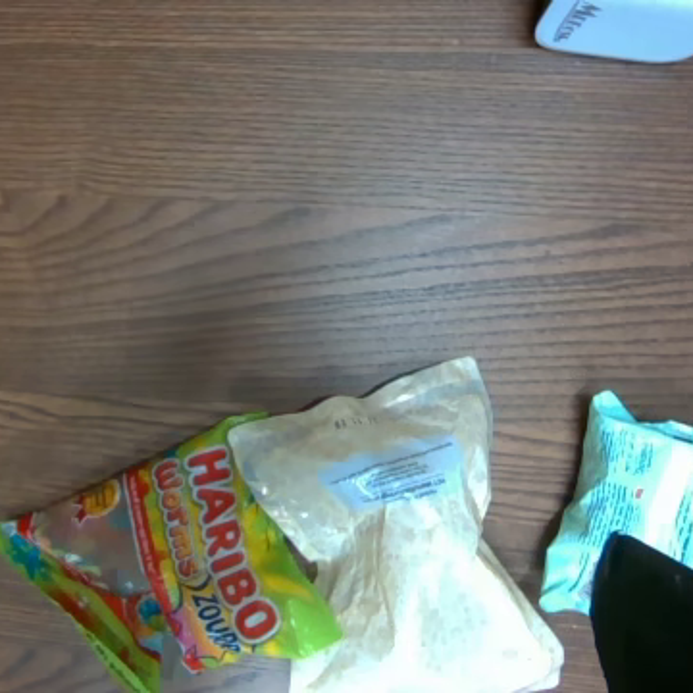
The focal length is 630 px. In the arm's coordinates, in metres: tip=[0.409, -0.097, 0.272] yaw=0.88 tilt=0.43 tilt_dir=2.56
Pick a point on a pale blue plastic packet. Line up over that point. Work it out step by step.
Pale blue plastic packet: at (661, 468)
Going straight down, the gripper lands at: (281, 395)
Error right in the image ≈ 0.197 m
Error up in the image ≈ -0.032 m
Image right, in the arm's axes = (cos(yaw), sin(yaw)) = (cos(0.88), sin(0.88)) = (0.637, 0.771)
Image up, in the arm's axes = (-sin(yaw), cos(yaw)) = (-0.771, 0.637)
Move = error right × image right + error up × image up = 0.197 × (0.637, 0.771) + (-0.032) × (-0.771, 0.637) = (0.150, 0.132) m
New position = tip + move = (0.409, -0.097) + (0.150, 0.132) = (0.559, 0.035) m
Distance to move = √(0.150² + 0.132²) = 0.200 m
Lined up to begin with (within 0.02 m)? 0.200 ≥ 0.02, so no
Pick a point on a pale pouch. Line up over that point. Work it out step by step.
Pale pouch: at (364, 468)
Going straight down, the gripper lands at: (281, 395)
Error right in the image ≈ 0.044 m
Error up in the image ≈ -0.033 m
Image right, in the arm's axes = (cos(yaw), sin(yaw)) = (cos(0.88), sin(0.88)) = (0.637, 0.771)
Image up, in the arm's axes = (-sin(yaw), cos(yaw)) = (-0.771, 0.637)
Move = error right × image right + error up × image up = 0.044 × (0.637, 0.771) + (-0.033) × (-0.771, 0.637) = (0.053, 0.013) m
New position = tip + move = (0.409, -0.097) + (0.053, 0.013) = (0.462, -0.084) m
Distance to move = √(0.053² + 0.013²) = 0.055 m
Lined up to begin with (within 0.02 m)? 0.055 ≥ 0.02, so no
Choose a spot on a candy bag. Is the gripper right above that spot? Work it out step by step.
Candy bag: at (154, 555)
Going straight down, the gripper lands at: (281, 395)
Error right in the image ≈ -0.065 m
Error up in the image ≈ -0.081 m
Image right, in the arm's axes = (cos(yaw), sin(yaw)) = (cos(0.88), sin(0.88)) = (0.637, 0.771)
Image up, in the arm's axes = (-sin(yaw), cos(yaw)) = (-0.771, 0.637)
Move = error right × image right + error up × image up = -0.065 × (0.637, 0.771) + (-0.081) × (-0.771, 0.637) = (0.021, -0.102) m
New position = tip + move = (0.409, -0.097) + (0.021, -0.102) = (0.430, -0.199) m
Distance to move = √(0.021² + (-0.102)²) = 0.104 m
Lined up (within 0.02 m)? 0.104 ≥ 0.02, so no
